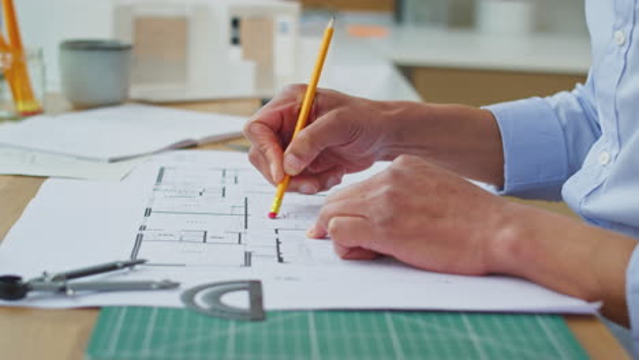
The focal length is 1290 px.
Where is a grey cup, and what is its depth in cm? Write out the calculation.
Position in the image: (94, 71)
Endpoints: (60, 68), (130, 74)
Size in pixels = sqrt((130 - 60)^2 + (74 - 68)^2) = 70 px
Actual size: about 7.9 cm
Depth = focal length * actual size / size in pixels = 1290 * 7.9 / 70 = 145.6 cm
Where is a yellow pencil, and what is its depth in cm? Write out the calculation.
Position in the image: (305, 111)
Endpoints: (272, 217), (333, 18)
Size in pixels = sqrt((333 - 272)^2 + (217 - 18)^2) = 208 px
Actual size: about 18.7 cm
Depth = focal length * actual size / size in pixels = 1290 * 18.7 / 208 = 116.0 cm
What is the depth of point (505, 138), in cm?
125.8
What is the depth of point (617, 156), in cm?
110.0
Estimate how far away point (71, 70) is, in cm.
145.6
